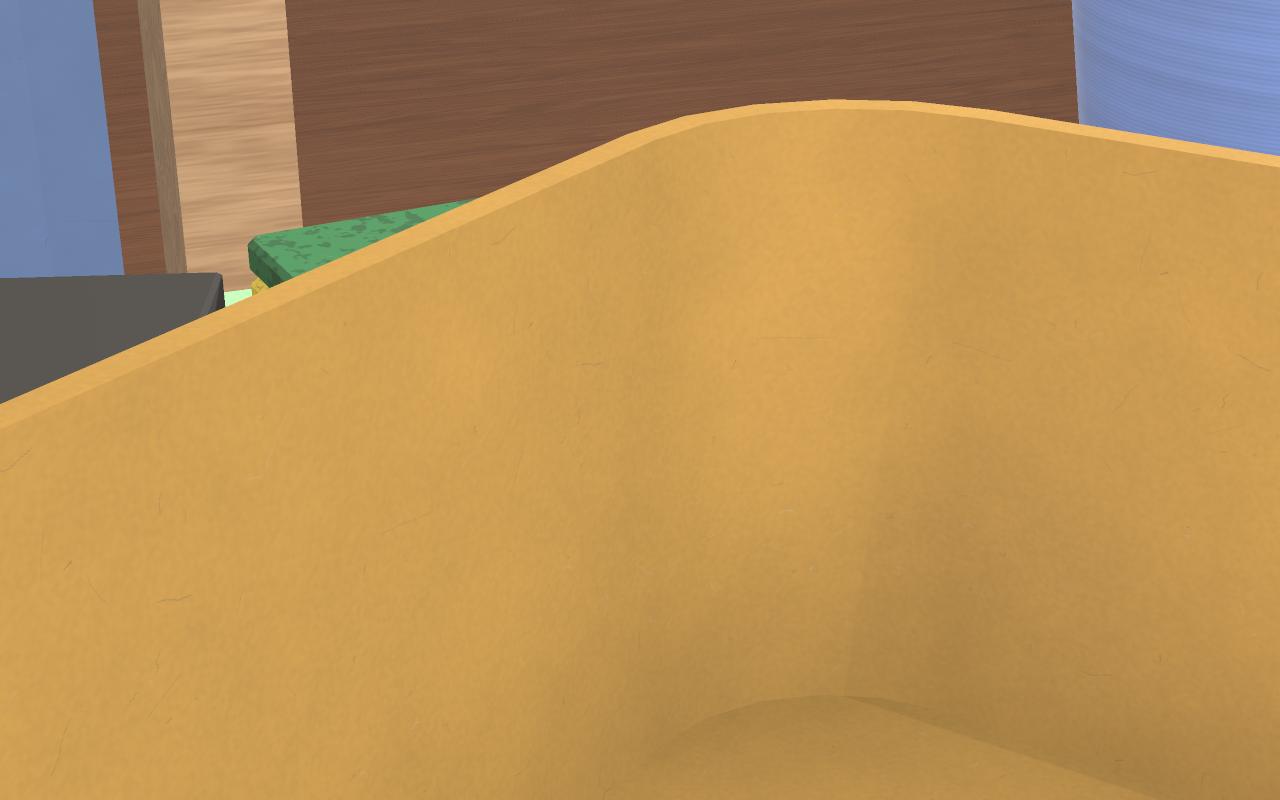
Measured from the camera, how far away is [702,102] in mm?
3593

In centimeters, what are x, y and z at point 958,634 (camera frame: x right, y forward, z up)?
(4.0, 26.6, -2.9)

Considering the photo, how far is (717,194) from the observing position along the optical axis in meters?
0.243

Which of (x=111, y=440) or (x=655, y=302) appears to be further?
(x=655, y=302)

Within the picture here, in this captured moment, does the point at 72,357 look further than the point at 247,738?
Yes

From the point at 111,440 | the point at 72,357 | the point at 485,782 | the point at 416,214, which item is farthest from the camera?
the point at 416,214

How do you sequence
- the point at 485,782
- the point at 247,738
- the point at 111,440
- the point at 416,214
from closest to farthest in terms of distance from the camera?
the point at 111,440, the point at 247,738, the point at 485,782, the point at 416,214

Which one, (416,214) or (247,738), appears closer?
(247,738)

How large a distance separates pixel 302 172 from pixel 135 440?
10.303ft

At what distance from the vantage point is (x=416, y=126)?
3.482 m

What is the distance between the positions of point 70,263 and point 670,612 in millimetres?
1639

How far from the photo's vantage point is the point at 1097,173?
0.234 m

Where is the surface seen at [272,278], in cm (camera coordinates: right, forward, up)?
(-6.0, 34.6, 2.0)

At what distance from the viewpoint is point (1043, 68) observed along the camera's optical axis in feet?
12.363

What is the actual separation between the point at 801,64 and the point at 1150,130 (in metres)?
3.591

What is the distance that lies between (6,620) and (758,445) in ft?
0.364

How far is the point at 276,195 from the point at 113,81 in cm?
231.1

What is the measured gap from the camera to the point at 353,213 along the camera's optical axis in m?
3.079

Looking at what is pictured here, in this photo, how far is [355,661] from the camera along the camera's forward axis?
0.686 ft

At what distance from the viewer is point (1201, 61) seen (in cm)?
26.2

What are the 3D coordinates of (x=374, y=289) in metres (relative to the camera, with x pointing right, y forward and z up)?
(-0.025, 0.199, 0.010)

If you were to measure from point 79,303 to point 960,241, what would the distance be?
158mm

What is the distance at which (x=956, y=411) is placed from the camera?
0.254 m
